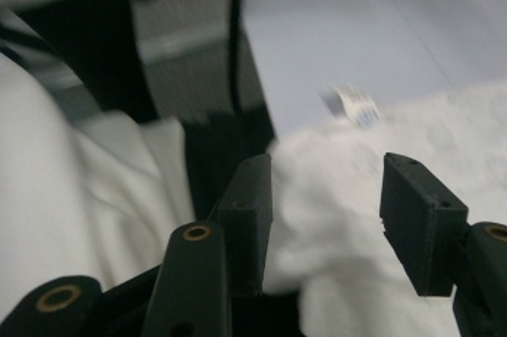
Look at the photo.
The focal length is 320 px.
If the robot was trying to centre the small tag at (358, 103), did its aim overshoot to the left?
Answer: yes
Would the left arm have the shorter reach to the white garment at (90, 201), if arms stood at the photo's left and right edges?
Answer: yes
